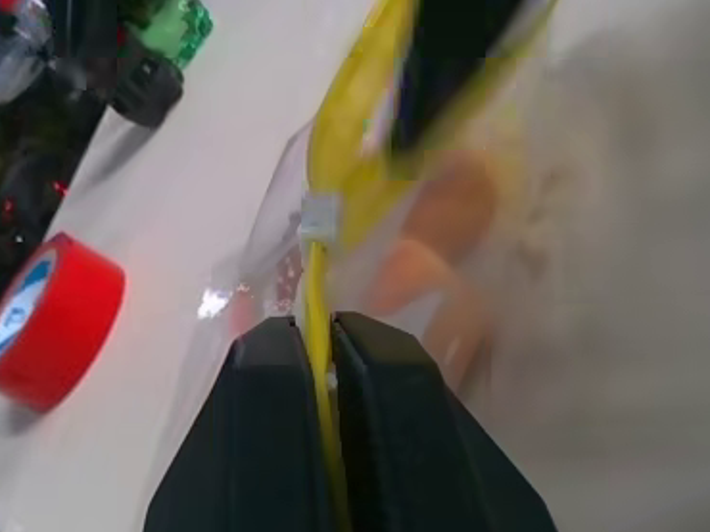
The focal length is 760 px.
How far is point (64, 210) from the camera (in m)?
0.727
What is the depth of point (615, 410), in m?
0.157
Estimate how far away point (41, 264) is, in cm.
49.4
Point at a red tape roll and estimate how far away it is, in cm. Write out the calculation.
Position in the image: (50, 325)
Edges: (11, 396), (92, 250)
Span in pixels = √((92 - 11)² + (396 - 250)²) = 167 px
True span ≈ 10.1 cm
Distance = focal length · true span / span in pixels = 760 · 10.1 / 167 = 46.0 cm
